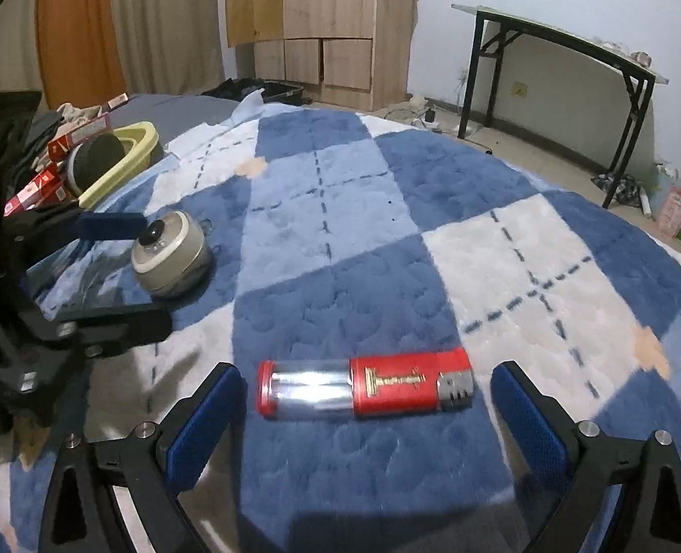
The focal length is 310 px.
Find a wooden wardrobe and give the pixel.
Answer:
[328, 11]

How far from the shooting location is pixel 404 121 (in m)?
1.494

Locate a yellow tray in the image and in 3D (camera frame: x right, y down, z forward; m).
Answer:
[146, 135], at (-0.223, -0.156, 0.276)

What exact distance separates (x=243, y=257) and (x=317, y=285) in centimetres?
4.6

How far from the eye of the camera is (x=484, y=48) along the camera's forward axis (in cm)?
106.7

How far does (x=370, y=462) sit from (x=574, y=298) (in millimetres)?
118

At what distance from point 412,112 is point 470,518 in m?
1.887

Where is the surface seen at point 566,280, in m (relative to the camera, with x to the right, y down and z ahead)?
(0.112, 0.002, 0.126)

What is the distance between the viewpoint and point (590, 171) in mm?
1257

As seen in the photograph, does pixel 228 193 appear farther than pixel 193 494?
Yes

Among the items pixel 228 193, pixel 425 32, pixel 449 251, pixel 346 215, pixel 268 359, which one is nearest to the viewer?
pixel 268 359

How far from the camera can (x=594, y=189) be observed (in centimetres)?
112.7

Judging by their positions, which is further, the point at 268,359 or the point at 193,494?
the point at 268,359

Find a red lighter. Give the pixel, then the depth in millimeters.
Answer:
(363, 389), 102 millimeters

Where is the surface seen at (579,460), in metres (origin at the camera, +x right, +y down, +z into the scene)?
(0.056, 0.046, 0.049)

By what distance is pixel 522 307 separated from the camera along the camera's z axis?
121 millimetres

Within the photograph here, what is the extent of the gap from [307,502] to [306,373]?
4.8 cm

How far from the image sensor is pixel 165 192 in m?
0.221

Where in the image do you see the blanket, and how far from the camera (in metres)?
(363, 235), 0.161 metres

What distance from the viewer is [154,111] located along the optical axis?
422 mm

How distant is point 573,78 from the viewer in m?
1.039
